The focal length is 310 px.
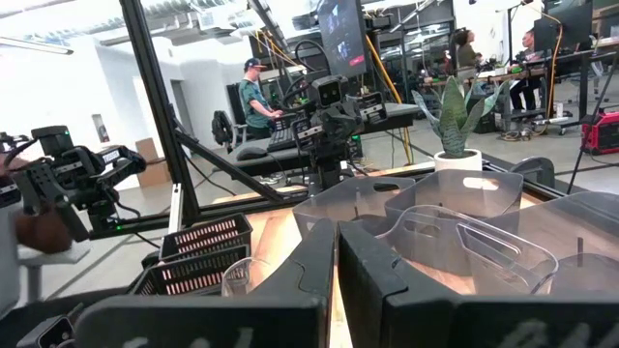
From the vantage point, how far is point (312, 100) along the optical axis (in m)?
0.635

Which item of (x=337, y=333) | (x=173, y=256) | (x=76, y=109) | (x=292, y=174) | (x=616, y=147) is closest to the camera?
(x=337, y=333)

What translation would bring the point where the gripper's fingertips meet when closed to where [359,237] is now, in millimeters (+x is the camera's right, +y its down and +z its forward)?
(3, -1, -22)

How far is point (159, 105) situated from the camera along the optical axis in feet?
2.405

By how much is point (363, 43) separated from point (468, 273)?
87.5 cm

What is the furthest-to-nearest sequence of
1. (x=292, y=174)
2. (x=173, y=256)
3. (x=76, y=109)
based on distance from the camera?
(x=76, y=109) → (x=292, y=174) → (x=173, y=256)

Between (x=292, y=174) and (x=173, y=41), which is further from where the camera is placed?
(x=173, y=41)

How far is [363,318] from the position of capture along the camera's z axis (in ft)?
0.235

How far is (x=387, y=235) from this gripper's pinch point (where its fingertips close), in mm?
391

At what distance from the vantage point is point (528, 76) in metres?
3.730

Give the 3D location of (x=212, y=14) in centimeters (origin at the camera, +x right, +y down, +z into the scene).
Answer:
(-138.4, -230.9, 448.6)

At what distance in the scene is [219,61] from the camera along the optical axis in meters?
4.695

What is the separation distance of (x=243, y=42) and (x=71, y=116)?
2637 mm

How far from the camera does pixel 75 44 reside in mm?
4409

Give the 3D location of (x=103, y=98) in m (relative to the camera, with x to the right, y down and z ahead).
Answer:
(-3.091, -1.171, 4.704)

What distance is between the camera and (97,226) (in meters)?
0.824

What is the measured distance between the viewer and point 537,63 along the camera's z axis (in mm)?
3652

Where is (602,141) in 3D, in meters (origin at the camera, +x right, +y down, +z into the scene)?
(2.787, -0.323, 2.954)

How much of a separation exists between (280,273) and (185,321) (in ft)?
0.107

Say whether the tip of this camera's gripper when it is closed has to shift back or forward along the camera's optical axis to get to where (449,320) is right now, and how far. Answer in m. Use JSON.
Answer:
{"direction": "back", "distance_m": 0.073}

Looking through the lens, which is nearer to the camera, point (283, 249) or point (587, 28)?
point (283, 249)

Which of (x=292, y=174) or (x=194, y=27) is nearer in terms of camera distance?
(x=292, y=174)

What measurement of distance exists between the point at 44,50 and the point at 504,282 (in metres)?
5.590

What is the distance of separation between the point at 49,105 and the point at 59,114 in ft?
0.476

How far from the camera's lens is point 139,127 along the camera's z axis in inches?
203.08

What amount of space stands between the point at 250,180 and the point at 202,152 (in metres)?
0.135

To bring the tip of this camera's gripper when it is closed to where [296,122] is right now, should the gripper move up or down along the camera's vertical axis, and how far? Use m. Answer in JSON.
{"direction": "up", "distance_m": 0.118}
